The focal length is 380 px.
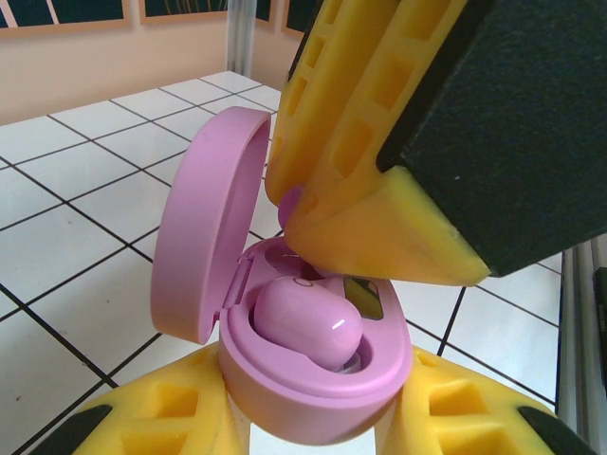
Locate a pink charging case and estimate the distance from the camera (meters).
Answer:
(318, 385), 0.061 meters

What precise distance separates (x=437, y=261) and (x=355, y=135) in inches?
1.07

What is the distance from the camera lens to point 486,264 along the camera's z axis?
68 millimetres

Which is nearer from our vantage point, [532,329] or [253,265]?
[253,265]

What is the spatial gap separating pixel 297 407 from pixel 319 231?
0.104ft

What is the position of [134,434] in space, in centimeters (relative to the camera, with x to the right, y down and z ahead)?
(-2.6, 3.1, 5.7)

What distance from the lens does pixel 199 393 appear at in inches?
2.60

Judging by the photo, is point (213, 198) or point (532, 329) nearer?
point (213, 198)

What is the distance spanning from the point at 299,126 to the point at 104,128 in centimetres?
53.8

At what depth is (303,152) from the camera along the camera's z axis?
9.5cm

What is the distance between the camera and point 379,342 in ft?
0.240

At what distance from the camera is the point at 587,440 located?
11.41 inches

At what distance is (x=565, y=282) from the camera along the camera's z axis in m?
0.445

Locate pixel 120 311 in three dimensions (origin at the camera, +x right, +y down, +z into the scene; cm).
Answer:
(-15.1, 6.8, 31.1)

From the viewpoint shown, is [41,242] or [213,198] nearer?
[213,198]

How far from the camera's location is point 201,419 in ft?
0.197

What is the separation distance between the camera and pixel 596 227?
0.216 feet

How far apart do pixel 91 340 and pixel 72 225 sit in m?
0.146
